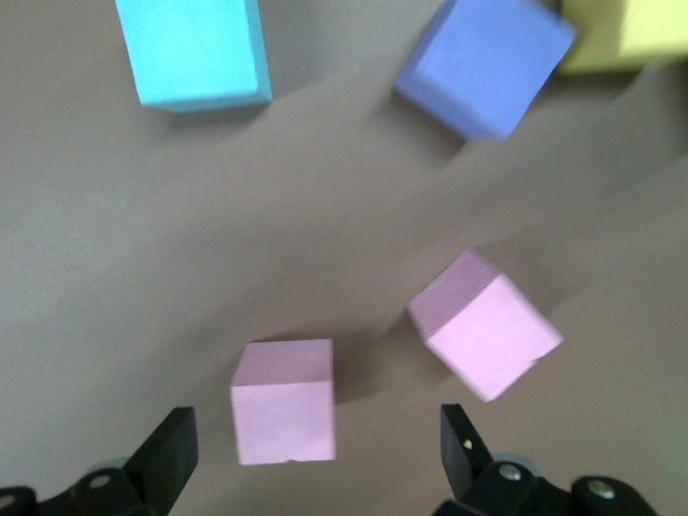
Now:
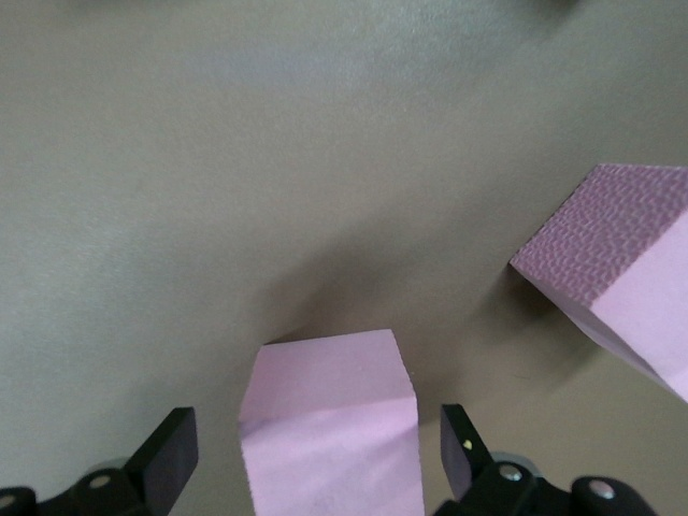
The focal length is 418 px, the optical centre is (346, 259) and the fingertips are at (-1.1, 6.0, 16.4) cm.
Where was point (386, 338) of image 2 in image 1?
[324, 344]
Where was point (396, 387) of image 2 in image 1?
[322, 374]
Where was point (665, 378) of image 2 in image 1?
[474, 381]
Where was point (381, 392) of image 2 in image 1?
[313, 377]
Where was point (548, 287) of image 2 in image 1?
[419, 324]
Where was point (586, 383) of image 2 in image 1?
[456, 383]
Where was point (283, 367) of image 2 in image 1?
[260, 357]
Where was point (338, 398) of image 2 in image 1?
[289, 379]
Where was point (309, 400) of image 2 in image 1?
[273, 380]
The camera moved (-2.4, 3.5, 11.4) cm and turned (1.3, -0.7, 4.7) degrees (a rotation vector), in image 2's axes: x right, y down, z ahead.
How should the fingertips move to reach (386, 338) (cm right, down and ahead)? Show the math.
Same point in image 1: (324, 344)
Lens distortion: small
Corrected for the turn = (324, 344) rotated by (-1.3, 0.7, -4.7) degrees = (336, 355)
Parallax in x = 336 - 386 = -50 px
Pixels from centre = 336 - 346 = -10 px
Depth = (focal length * move right - pixels from centre * move ahead) / parallax = (418 * (-2.4) - (-10) * 11.4) / (-50) = (-1003.2 - (-114)) / (-50) = -889.2 / (-50) = 17.8 cm
Right of the camera = (x - centre x) * depth / focal length = (386 - 346) * 17.8 / 418 = 1.7 cm
Down from the camera = (y - centre y) * depth / focal length = (338 - 259) * 17.8 / 418 = 3.4 cm
Offset = (right, down, depth) - fingertips = (1.7, 3.4, 17.8) - (-1.1, 6.0, 16.4) = (2.8, -2.6, 1.4) cm
Is that point where the fingertips would close? no
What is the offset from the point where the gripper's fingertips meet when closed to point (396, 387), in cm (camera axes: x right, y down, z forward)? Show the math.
Same point in image 1: (322, 374)
Lens distortion: small
Corrected for the turn = (322, 374) rotated by (-1.3, 0.7, -4.7) degrees = (337, 386)
Parallax in x = 337 - 396 = -59 px
Pixels from centre = 337 - 346 = -9 px
Depth = (focal length * move right - pixels from centre * move ahead) / parallax = (418 * (-2.4) - (-9) * 11.4) / (-59) = (-1003.2 - (-102.6)) / (-59) = -900.6 / (-59) = 15.3 cm
Right of the camera = (x - centre x) * depth / focal length = (396 - 346) * 15.3 / 418 = 1.8 cm
Down from the camera = (y - centre y) * depth / focal length = (387 - 259) * 15.3 / 418 = 4.7 cm
Offset = (right, down, depth) - fingertips = (1.8, 4.7, 15.3) - (-1.1, 6.0, 16.4) = (2.9, -1.3, -1.1) cm
Is that point where the fingertips would close? maybe
